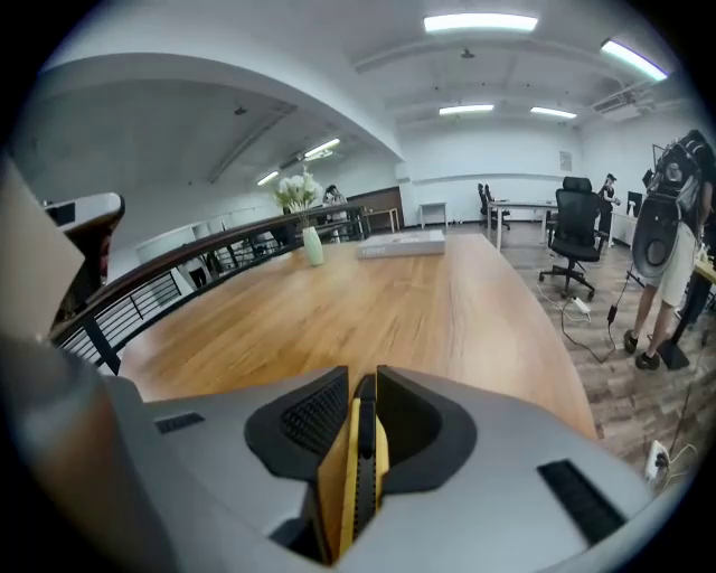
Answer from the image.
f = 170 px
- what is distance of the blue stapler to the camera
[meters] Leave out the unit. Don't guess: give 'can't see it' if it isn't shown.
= can't see it
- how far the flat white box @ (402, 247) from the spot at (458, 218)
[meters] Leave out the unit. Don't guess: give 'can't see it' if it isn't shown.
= 5.68
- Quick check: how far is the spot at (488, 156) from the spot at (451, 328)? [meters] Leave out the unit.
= 6.04
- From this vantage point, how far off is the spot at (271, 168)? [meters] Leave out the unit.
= 5.05
